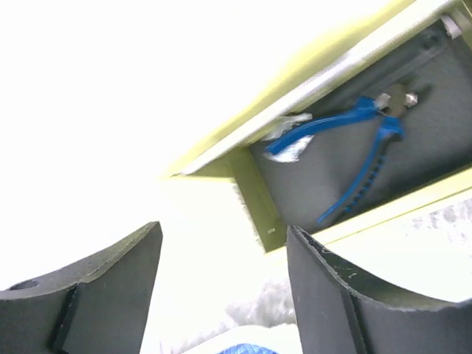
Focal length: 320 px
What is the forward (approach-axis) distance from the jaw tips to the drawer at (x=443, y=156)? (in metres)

0.119 m

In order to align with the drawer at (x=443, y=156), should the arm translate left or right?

Right

